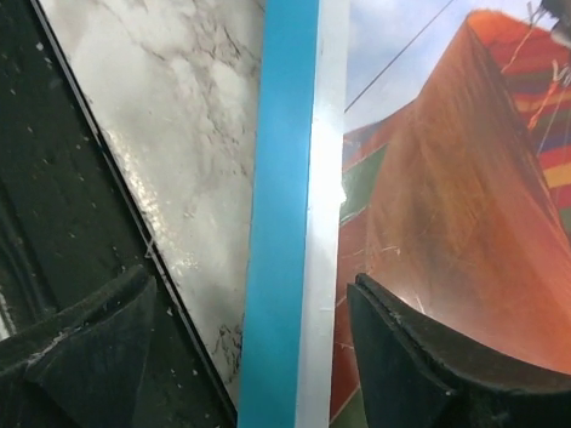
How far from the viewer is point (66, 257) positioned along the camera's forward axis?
7.28 inches

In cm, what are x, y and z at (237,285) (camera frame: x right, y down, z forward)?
(-1.9, 2.8, 18.3)

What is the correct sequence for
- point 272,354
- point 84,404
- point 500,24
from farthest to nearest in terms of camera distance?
point 500,24
point 272,354
point 84,404

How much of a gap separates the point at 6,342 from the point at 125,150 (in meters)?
0.113

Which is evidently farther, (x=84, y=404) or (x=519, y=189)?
(x=519, y=189)

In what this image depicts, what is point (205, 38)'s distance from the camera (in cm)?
19.4

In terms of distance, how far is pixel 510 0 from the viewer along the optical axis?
18.3 centimetres

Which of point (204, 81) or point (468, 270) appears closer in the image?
point (468, 270)

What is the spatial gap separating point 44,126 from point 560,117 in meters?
0.201

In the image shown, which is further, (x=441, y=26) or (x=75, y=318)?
(x=441, y=26)

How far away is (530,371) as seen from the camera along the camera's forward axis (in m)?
0.073

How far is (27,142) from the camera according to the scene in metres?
0.190

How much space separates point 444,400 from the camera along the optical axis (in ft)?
0.224

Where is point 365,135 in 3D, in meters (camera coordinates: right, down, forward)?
(0.029, -0.029, 0.177)

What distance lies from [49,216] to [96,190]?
0.071 ft

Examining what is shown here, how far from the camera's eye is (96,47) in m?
0.194

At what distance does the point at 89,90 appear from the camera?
19.2cm

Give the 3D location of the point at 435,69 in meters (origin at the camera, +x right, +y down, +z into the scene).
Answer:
(0.056, -0.054, 0.180)

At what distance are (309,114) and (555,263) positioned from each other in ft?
0.338

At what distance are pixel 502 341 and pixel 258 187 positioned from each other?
0.102 m

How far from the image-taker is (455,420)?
0.212 ft

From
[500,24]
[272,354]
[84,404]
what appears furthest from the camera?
[500,24]

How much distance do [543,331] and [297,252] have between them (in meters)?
0.092
